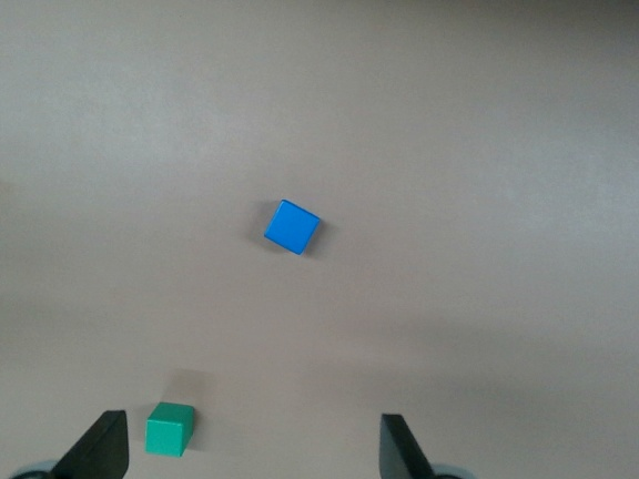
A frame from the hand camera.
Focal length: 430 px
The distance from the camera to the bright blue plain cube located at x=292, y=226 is 50.6cm.
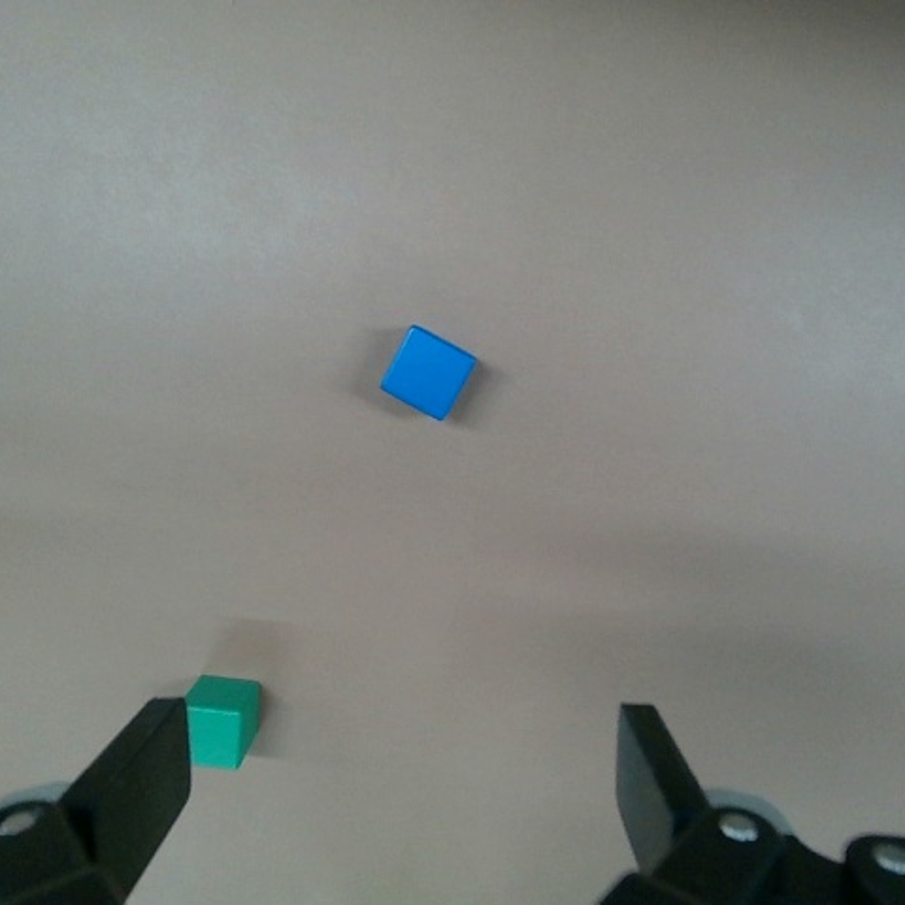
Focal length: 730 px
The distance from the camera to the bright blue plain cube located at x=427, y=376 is 50.0cm.
